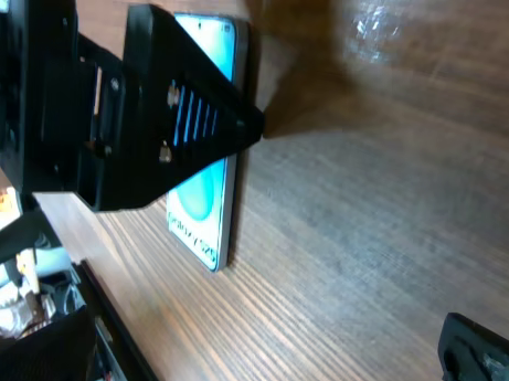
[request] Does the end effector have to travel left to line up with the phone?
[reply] Yes
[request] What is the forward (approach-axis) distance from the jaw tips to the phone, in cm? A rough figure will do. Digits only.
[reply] 13
